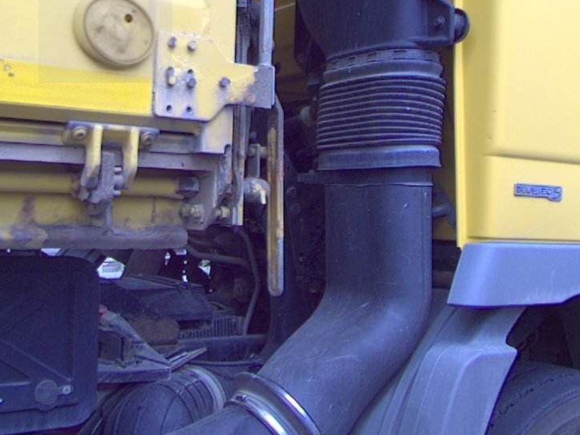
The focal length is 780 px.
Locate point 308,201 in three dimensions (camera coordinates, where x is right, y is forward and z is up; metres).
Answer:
(0.04, 1.95, 0.04)

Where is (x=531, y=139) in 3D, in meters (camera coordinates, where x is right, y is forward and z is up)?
(0.46, 1.59, 0.15)

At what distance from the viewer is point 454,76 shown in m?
1.78

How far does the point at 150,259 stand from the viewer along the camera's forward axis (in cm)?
315

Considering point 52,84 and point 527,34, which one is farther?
point 527,34

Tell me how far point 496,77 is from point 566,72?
8.8 inches

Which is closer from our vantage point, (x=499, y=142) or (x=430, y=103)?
(x=499, y=142)

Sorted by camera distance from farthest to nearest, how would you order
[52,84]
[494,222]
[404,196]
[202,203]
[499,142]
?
1. [202,203]
2. [494,222]
3. [404,196]
4. [499,142]
5. [52,84]

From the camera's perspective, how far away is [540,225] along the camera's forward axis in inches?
65.8

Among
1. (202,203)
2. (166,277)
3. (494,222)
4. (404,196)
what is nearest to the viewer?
(404,196)

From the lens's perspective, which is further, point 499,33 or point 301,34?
point 301,34

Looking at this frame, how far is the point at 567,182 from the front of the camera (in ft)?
5.45

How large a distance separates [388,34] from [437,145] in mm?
282

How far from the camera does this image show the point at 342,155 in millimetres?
1660

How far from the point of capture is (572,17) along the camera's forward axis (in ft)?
5.46

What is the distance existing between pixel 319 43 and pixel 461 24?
31 cm

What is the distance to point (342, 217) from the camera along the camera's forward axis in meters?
1.74

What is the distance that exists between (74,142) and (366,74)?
2.52 feet

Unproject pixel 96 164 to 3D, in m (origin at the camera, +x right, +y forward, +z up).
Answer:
(-0.27, 1.09, 0.07)

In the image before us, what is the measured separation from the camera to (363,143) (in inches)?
63.4

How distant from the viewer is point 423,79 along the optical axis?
1.62 meters

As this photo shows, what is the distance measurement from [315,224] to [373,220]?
13 cm

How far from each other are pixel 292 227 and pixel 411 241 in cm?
31
